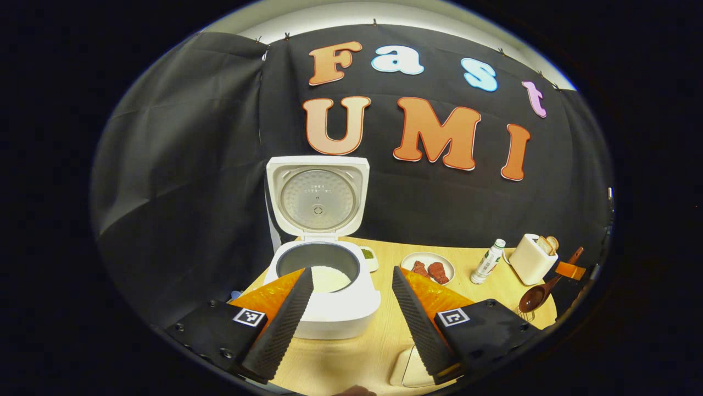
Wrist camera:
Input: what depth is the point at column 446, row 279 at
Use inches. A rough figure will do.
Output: 18 in
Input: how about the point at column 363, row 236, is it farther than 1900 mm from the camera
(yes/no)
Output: No
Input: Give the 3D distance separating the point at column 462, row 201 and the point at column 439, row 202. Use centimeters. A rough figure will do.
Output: 11 cm
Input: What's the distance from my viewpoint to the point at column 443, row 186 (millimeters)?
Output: 676 mm
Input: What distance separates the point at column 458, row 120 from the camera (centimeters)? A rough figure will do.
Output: 56 cm
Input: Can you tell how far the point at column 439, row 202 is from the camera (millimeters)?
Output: 704 mm
